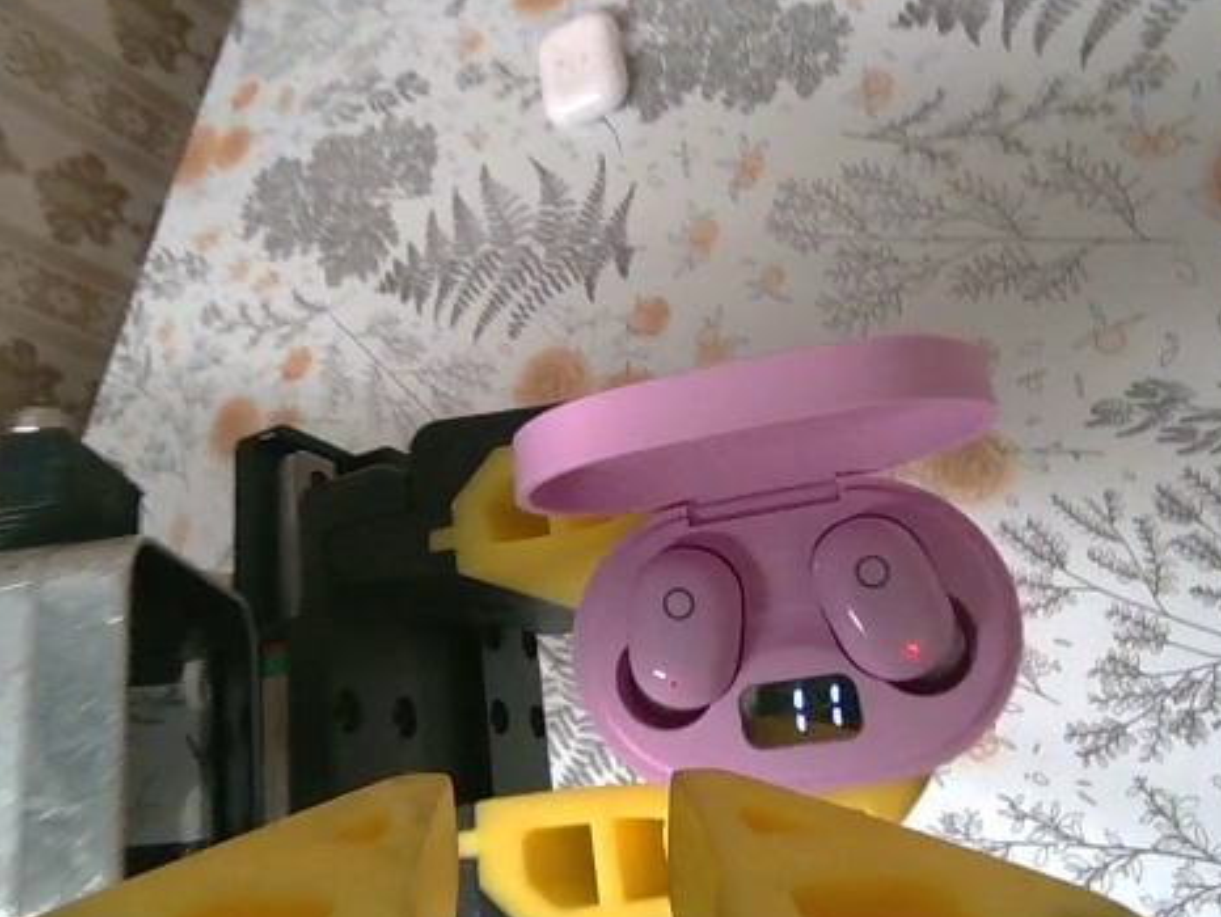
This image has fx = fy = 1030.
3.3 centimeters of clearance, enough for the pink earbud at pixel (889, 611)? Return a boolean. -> True
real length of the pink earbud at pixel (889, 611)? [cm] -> The span of the pink earbud at pixel (889, 611) along its longest direction is 2.2 centimeters.
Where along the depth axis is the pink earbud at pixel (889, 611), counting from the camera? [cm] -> The pink earbud at pixel (889, 611) has a depth from the camera of 12.8 centimeters.
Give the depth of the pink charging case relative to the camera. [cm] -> The image puts the pink charging case at a depth of 13.7 centimeters.
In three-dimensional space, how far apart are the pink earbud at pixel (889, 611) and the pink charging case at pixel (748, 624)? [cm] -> Measured in 3D, the distance from the pink earbud at pixel (889, 611) to the pink charging case at pixel (748, 624) is 1.9 centimeters.
